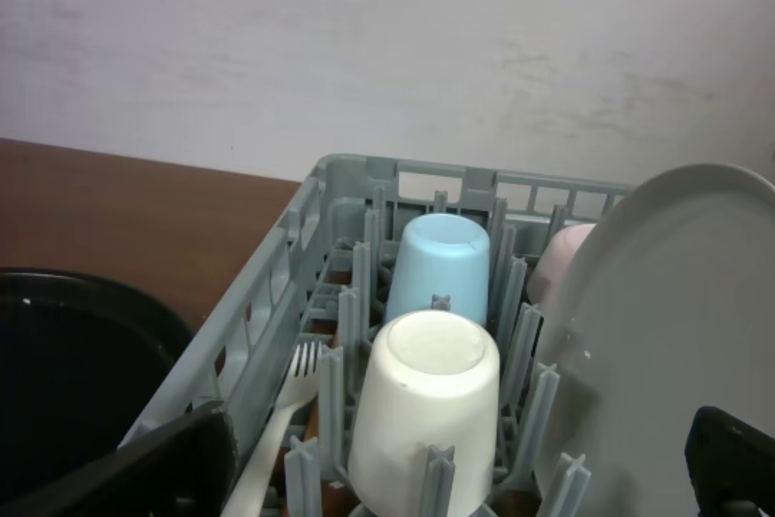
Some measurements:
- Horizontal alignment with the white plastic fork at pixel (280,410) requires moving which way, left or right? Tell me briefly.
- To reach the white plastic fork at pixel (280,410), the hand has to go left.
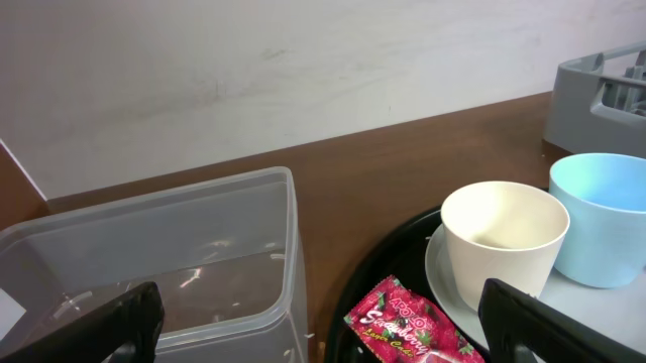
- Horizontal alignment with the wrapper at pixel (409,323) requires moving which way, left or right? Tell me briefly.
- To reach the wrapper at pixel (409,323), the hand has to go right.
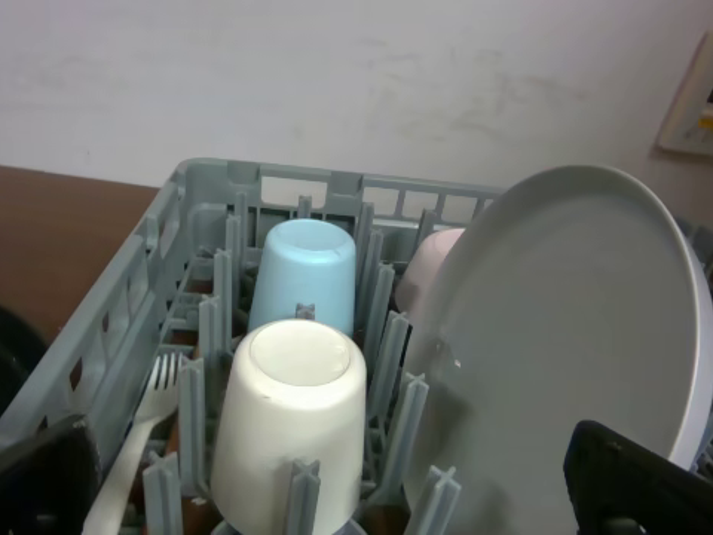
- Horizontal alignment with the white cup at pixel (293,424) requires moving which way, left or right? Tell me briefly.
- To reach the white cup at pixel (293,424), the hand has to go left.
